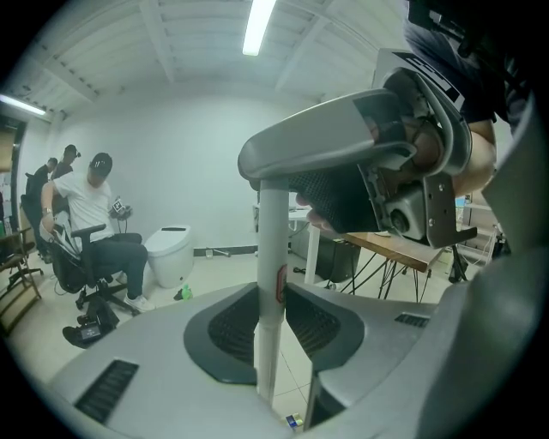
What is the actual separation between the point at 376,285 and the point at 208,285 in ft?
5.76

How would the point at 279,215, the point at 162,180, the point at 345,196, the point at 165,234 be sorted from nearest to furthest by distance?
the point at 279,215 < the point at 345,196 < the point at 165,234 < the point at 162,180

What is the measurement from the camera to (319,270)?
4.348 feet

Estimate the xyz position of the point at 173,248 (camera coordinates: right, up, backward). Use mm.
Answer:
(-857, -292, -966)

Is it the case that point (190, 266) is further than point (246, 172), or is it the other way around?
point (190, 266)

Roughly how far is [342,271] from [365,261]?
64.2 centimetres

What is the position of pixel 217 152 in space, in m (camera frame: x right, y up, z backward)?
(-0.728, 0.868, -1.591)

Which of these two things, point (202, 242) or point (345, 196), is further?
point (202, 242)

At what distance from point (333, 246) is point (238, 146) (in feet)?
5.70

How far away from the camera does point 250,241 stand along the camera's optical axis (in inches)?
75.00

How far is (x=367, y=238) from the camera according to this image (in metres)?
0.41

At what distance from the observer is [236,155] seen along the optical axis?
5.489ft

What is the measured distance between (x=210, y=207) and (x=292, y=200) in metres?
1.16

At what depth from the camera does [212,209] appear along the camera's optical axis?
1682 millimetres

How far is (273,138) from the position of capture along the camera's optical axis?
0.301 feet

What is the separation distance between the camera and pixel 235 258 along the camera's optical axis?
1746 millimetres

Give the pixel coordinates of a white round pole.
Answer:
(273, 256)

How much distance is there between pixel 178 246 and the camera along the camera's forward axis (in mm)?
1030
